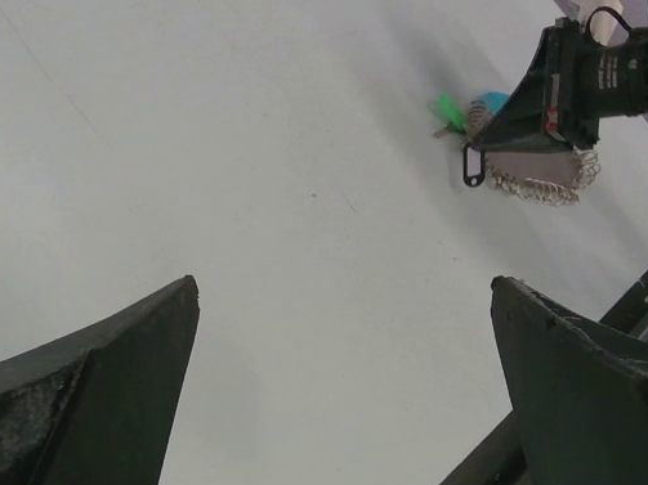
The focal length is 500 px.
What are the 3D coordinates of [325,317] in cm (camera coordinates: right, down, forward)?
(0.1, 5.8, 39.4)

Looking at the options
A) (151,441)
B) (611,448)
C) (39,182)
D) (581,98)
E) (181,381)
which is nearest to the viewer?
(611,448)

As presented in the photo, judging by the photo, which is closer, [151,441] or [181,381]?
[151,441]

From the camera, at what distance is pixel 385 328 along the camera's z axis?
16.09 inches

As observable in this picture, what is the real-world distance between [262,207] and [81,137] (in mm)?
142

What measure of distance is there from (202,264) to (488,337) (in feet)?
0.835

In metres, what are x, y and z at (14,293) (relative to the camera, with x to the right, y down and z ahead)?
(-0.194, 0.032, 0.324)

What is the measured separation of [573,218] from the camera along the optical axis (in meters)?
0.542

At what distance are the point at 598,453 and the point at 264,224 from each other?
0.337m

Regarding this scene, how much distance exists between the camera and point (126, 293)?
1.142ft

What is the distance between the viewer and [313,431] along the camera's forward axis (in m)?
0.358

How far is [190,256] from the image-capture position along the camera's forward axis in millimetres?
373

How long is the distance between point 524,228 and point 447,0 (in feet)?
1.007

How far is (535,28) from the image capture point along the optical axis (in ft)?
2.152

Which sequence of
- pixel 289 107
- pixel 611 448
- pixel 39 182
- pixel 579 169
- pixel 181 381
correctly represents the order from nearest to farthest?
pixel 611 448, pixel 181 381, pixel 39 182, pixel 289 107, pixel 579 169

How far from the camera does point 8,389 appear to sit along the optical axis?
74mm

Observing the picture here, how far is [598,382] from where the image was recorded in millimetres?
85

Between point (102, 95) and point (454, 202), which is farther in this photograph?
point (454, 202)

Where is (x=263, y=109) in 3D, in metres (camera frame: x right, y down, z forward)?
(-0.053, -0.118, 0.446)

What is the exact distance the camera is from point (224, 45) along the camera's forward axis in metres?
0.458

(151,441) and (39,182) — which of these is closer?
(151,441)

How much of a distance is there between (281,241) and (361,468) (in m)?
0.179

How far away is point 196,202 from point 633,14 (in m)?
0.683
